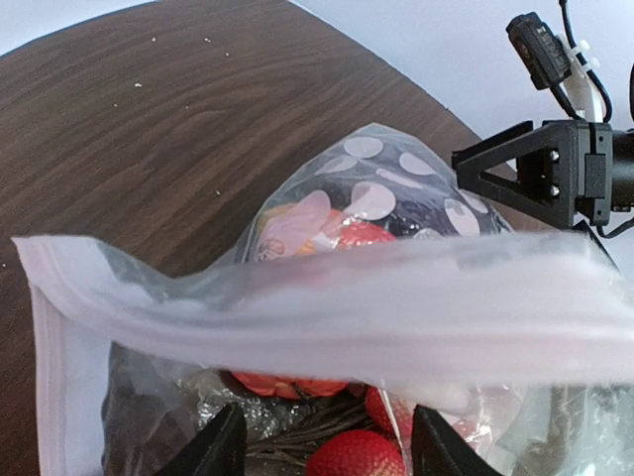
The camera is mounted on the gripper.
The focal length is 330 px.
forward gripper travel left to the red berry at column 399, row 406 - 3.1 cm.
the red berry at column 399, row 406 left-right relation to gripper - Right.
